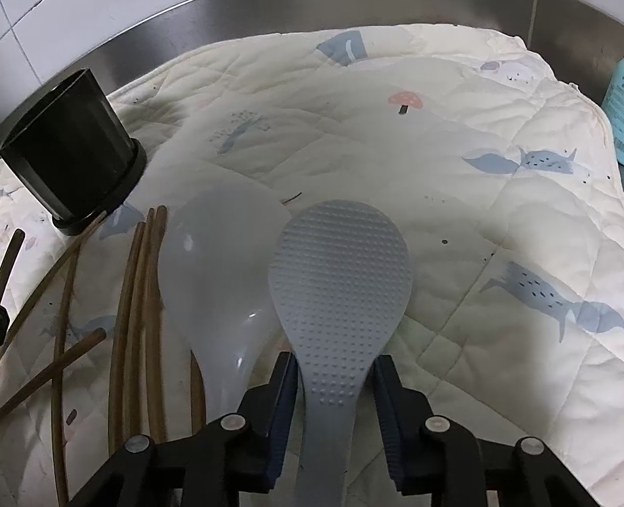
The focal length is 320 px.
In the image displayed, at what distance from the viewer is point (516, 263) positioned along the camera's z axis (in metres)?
0.142

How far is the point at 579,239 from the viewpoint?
14.2 cm

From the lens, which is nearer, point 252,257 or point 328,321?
point 328,321

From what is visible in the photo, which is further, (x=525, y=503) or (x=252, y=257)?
(x=252, y=257)

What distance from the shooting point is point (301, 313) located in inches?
5.29

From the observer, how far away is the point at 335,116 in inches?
9.32

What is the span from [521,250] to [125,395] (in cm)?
22.9

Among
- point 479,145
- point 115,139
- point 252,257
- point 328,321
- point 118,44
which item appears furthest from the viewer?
point 118,44

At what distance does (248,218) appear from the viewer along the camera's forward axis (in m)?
0.166

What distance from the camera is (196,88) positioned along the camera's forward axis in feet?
0.969

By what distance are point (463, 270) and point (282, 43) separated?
0.279 m

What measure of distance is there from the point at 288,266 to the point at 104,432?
0.144m

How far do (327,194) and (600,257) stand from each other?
0.576 ft

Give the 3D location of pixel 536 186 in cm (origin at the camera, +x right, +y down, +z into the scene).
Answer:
(14.4, -4.6, 16.6)

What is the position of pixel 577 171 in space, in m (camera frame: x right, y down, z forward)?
(0.185, -0.063, 0.162)

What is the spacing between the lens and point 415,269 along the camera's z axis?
15.2 cm

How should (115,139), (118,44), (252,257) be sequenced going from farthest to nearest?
(118,44) > (115,139) > (252,257)

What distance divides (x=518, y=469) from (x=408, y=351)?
7.8cm

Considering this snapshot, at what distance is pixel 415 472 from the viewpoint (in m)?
0.062

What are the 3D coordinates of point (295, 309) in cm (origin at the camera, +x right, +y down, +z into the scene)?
(-0.7, 2.4, 13.5)

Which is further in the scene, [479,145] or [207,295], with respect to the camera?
[479,145]

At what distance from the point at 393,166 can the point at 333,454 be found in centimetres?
16.7

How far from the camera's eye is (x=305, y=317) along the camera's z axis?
0.134 metres
